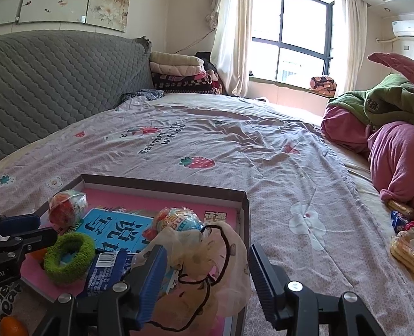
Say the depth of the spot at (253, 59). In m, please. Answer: 2.91 meters
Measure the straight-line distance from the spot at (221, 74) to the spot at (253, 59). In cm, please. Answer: 104 centimeters
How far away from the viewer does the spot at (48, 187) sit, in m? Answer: 0.30 meters
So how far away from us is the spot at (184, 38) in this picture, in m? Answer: 2.30 meters
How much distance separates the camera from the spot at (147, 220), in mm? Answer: 254 millimeters
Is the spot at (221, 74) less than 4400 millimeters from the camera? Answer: Yep
